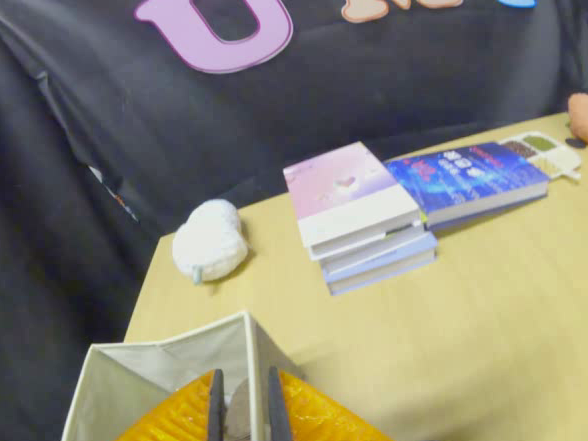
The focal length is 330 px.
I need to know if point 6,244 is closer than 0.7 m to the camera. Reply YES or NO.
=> YES
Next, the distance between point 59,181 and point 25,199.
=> 0.106 m
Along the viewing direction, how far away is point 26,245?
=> 0.490 m
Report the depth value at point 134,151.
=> 0.722 m
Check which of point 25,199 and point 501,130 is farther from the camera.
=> point 501,130
